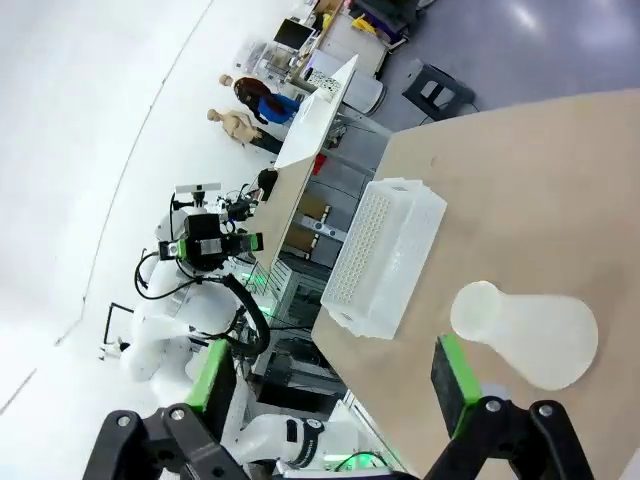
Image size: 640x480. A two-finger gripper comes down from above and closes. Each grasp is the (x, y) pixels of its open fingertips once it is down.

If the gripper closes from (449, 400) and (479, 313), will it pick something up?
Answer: No

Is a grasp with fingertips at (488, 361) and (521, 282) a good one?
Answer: Yes

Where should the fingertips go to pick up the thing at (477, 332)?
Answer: [[478, 364], [511, 272]]

